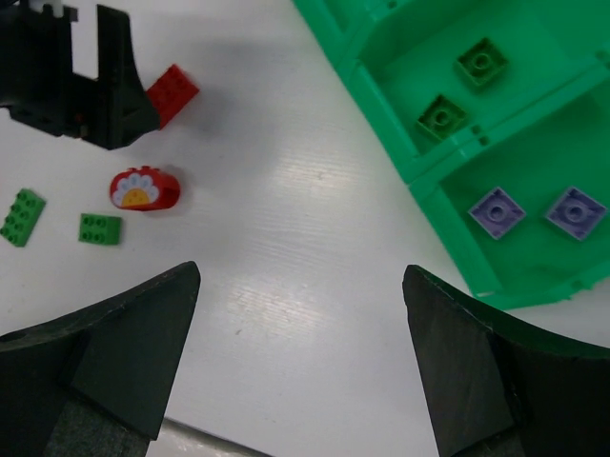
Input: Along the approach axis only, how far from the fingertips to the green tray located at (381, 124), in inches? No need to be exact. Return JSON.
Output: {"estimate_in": 7}
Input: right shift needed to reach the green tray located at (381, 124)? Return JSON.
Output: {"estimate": true}
